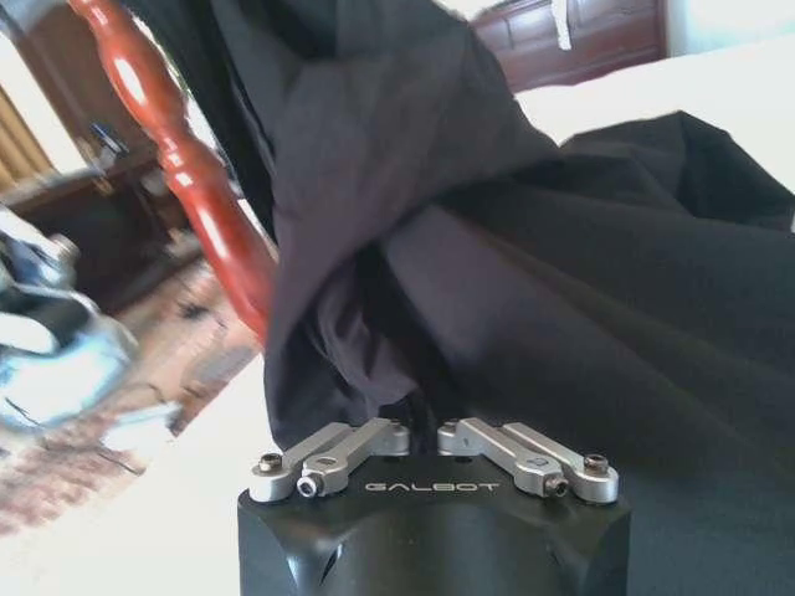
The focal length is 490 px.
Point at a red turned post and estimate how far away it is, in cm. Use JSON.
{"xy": [188, 174], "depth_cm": 70.5}
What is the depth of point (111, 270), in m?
3.006
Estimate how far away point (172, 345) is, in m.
2.293
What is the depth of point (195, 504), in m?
0.391
